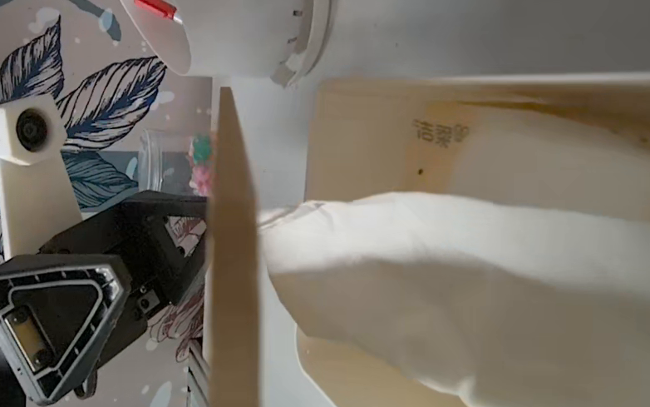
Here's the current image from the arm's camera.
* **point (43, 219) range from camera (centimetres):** 29
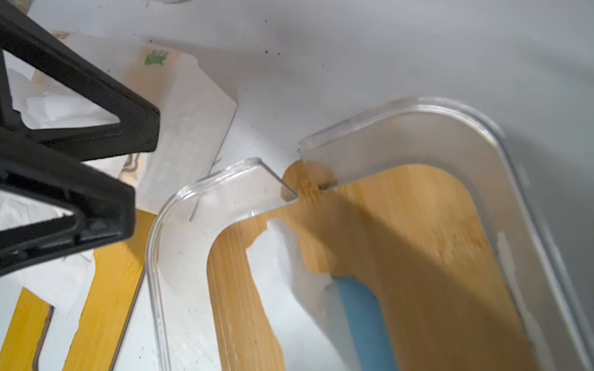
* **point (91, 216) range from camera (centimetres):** 9
